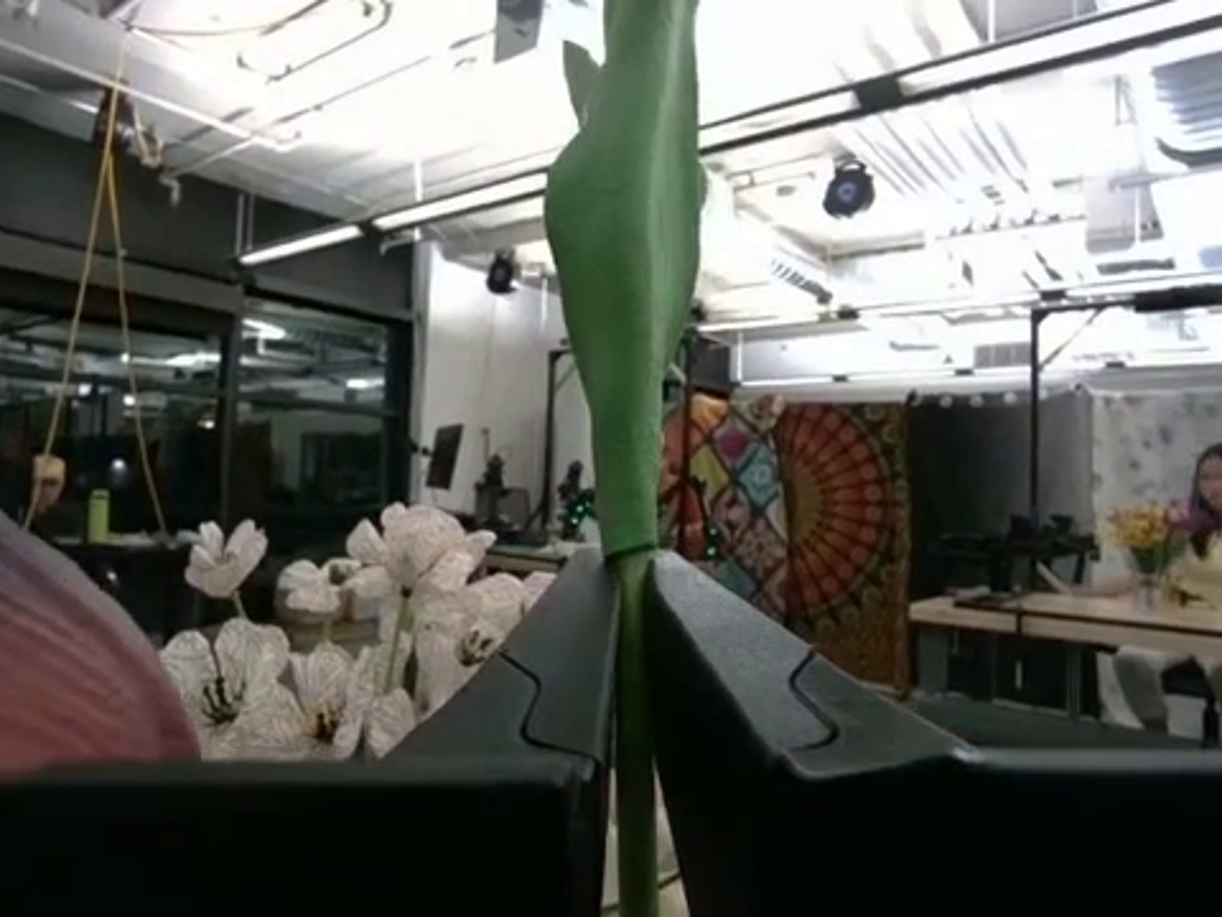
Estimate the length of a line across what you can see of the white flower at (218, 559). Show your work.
Physical span ≈ 2.1 cm
Edges: (189, 559), (260, 559)
Apparent span = 260 - 189 = 71 px
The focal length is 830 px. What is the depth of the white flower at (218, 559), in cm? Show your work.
Depth = focal length · physical span / apparent span = 830 · 2.1 / 71 = 24.5 cm
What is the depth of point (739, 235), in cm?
479.6
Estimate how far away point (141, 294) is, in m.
4.358
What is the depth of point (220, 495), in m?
4.538
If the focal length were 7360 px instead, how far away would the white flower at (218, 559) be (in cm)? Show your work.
Depth = focal length · physical span / apparent span = 7360 · 2.1 / 71 = 217.7 cm
